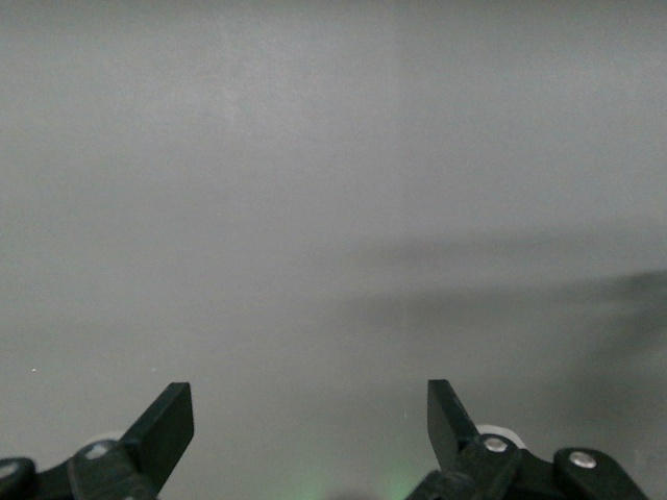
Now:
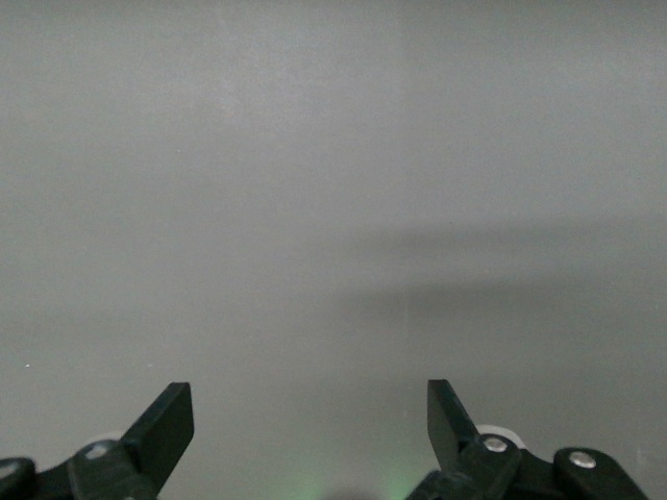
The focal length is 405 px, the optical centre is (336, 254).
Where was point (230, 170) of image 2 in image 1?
[233, 177]
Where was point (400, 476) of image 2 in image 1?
[401, 478]
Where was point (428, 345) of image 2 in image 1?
[427, 347]
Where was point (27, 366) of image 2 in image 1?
[33, 370]
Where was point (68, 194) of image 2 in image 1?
[75, 201]
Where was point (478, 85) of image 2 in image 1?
[472, 93]
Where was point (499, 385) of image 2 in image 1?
[498, 386]
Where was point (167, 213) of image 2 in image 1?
[171, 218]
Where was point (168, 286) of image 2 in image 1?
[172, 291]
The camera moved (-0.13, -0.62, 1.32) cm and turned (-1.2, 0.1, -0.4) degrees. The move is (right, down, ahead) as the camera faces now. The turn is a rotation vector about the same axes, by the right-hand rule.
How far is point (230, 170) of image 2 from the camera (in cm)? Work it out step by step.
Same point in image 1: (233, 177)
Lens distortion: small
Corrected for the turn = (233, 177) rotated by (1.2, -0.1, 0.4) degrees = (232, 167)
Shift in y = 167 - 170 = -3 px, too small to triangulate
Estimated depth ≈ 51.8 cm
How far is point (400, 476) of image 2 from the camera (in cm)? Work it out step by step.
Same point in image 1: (401, 478)
Lens distortion: small
Corrected for the turn = (401, 478) rotated by (1.2, -0.1, 0.4) degrees = (398, 467)
Shift in y = 467 - 476 = -9 px, too small to triangulate
Estimated depth ≈ 63.4 cm
